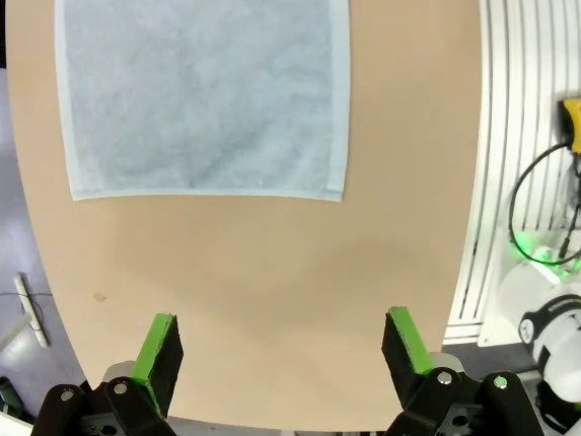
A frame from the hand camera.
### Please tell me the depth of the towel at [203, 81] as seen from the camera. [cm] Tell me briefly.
The range from the camera to the towel at [203, 81] is 36.7 cm.

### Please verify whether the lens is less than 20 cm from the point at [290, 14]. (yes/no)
no

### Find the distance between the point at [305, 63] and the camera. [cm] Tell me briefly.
Seen from the camera, the point at [305, 63] lies at a depth of 35.3 cm.

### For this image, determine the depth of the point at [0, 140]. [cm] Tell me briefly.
From the viewpoint of this photo, the point at [0, 140] is 136.7 cm away.

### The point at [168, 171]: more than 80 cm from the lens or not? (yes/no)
no

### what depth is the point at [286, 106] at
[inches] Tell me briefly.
Along the camera's viewing axis, the point at [286, 106] is 14.6 in out.

